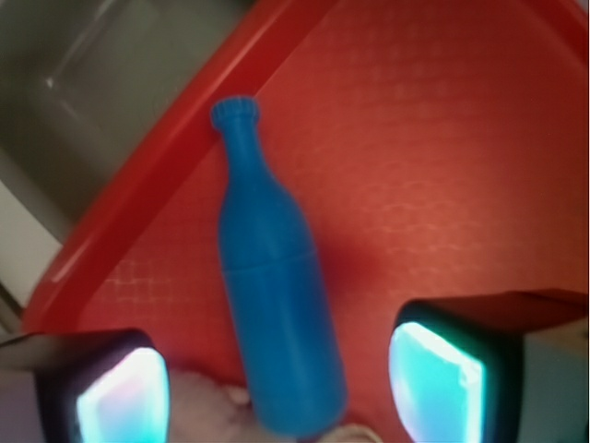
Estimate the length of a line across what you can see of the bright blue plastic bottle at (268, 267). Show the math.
Physical size ≈ 3.5 cm
Edges: (224, 278), (316, 256)
Size in pixels = √((316 - 224)² + (278 - 256)²) = 95 px
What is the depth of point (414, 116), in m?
0.13
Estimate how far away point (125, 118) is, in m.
0.15
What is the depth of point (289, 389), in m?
0.10
